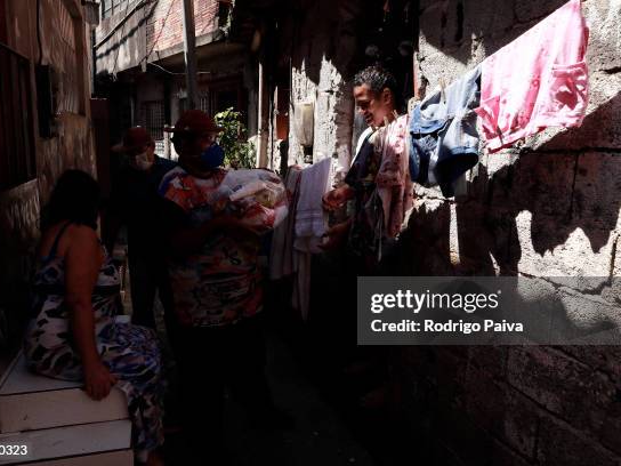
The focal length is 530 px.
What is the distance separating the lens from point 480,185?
2.70 meters

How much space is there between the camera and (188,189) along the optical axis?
289cm

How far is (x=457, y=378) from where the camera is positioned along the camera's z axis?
2916mm

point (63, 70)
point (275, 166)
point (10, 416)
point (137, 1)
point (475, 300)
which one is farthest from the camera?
point (137, 1)

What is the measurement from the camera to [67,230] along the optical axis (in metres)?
2.21

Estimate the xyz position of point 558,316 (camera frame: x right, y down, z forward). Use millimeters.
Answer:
(1042, 352, 2261)

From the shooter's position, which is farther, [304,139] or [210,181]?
[304,139]

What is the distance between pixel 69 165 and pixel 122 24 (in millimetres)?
12982

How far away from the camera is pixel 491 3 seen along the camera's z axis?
2.59 metres

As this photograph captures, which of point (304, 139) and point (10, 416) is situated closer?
point (10, 416)

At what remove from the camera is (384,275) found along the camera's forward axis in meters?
3.58

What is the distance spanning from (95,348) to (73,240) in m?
0.46

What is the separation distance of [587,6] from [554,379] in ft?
4.92

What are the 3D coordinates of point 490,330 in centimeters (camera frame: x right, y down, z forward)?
(89, 49, 267)

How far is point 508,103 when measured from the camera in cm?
211

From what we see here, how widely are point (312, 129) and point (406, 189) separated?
3.25 meters

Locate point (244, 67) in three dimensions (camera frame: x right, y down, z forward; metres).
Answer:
(-1.33, -3.33, 10.67)

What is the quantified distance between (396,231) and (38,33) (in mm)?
2794

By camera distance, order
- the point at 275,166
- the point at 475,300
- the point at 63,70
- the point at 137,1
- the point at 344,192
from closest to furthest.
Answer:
1. the point at 475,300
2. the point at 344,192
3. the point at 63,70
4. the point at 275,166
5. the point at 137,1

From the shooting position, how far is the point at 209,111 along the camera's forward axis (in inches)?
481

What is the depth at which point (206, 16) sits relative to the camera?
1113 cm

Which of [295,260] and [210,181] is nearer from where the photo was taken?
[210,181]

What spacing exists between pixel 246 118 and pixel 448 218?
8392 millimetres
